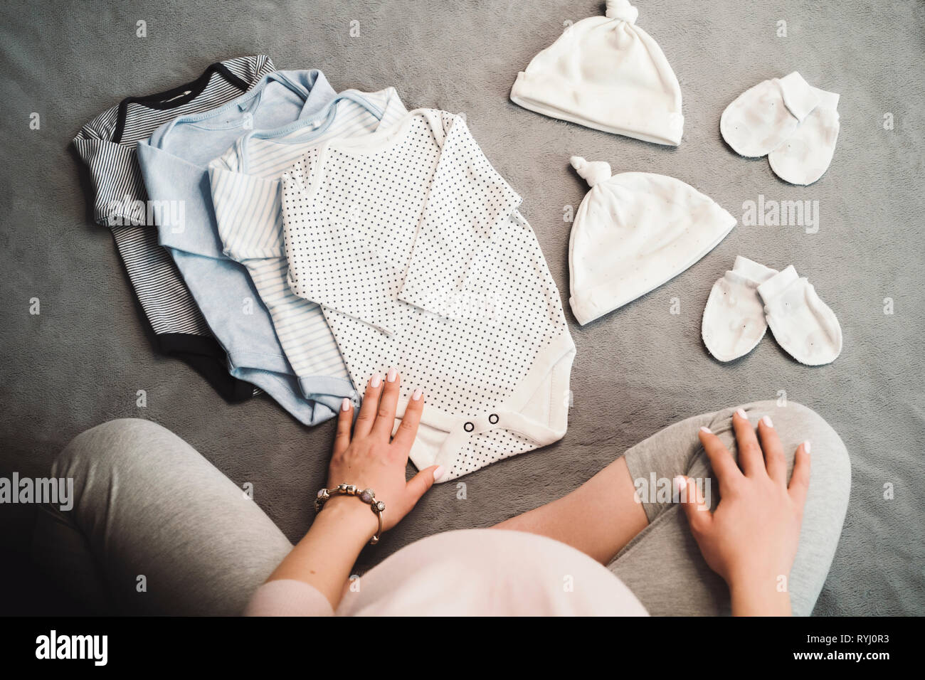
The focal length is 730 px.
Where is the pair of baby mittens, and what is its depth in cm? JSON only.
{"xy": [766, 309], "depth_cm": 75.1}
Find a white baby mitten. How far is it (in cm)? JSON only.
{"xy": [736, 311], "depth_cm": 76.0}
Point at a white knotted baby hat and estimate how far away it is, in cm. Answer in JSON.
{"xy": [635, 236], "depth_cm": 76.8}
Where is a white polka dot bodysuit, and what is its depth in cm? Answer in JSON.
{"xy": [434, 287], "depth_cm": 71.3}
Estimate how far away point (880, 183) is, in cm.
79.4
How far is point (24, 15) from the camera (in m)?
0.811
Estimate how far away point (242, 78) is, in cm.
78.3
